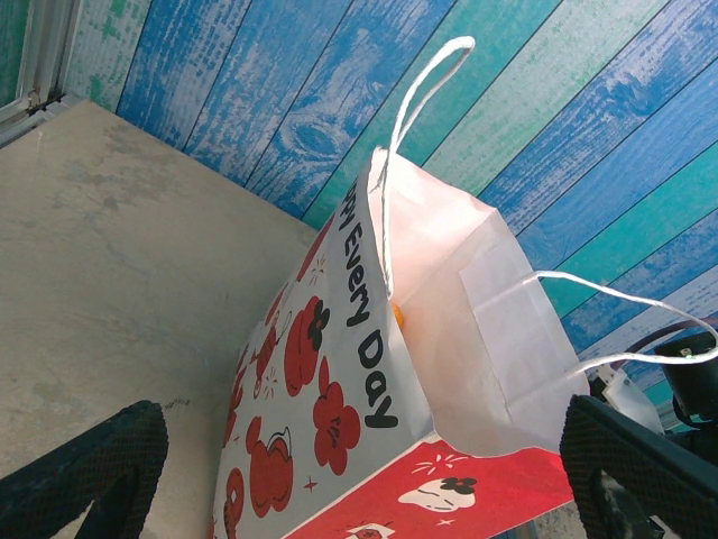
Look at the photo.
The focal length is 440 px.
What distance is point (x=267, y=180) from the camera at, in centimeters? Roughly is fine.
63
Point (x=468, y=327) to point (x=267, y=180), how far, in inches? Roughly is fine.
16
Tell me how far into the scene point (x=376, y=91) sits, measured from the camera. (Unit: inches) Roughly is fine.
22
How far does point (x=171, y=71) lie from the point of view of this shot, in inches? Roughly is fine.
21
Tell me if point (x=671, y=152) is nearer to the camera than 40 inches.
yes
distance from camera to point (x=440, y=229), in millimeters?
343
